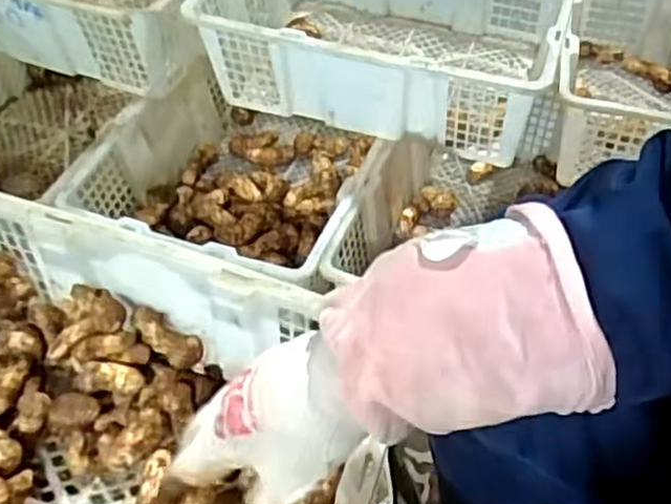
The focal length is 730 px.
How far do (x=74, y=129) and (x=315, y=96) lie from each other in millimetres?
517

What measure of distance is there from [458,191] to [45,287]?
670 mm

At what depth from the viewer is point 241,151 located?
3.998ft

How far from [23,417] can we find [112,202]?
44.9 cm

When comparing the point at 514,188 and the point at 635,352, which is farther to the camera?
the point at 514,188

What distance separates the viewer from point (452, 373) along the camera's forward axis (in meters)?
0.366

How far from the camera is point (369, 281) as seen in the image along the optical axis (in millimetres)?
390

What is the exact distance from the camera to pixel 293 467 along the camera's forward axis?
1.357ft

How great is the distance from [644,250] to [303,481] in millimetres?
221

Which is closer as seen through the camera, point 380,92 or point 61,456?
point 61,456

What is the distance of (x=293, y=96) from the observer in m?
0.995

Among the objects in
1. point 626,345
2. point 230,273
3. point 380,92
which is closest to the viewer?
point 626,345

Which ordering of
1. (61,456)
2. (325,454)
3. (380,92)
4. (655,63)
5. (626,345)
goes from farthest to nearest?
(655,63), (380,92), (61,456), (325,454), (626,345)

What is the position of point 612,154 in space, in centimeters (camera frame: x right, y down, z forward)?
(35.1, -12.2, 88.1)

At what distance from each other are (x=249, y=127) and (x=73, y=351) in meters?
0.705

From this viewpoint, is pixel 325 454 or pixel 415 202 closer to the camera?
pixel 325 454

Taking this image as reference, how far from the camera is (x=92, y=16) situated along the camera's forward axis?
0.961 meters

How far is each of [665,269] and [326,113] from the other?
2.310ft

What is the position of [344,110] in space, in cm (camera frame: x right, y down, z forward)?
(1.3, -19.0, 96.8)

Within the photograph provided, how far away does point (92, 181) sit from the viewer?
101.6 centimetres

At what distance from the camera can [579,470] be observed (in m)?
0.447

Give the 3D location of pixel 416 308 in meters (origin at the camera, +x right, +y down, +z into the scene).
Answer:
(0.042, 0.028, 0.370)

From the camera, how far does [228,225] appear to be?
1.067 meters
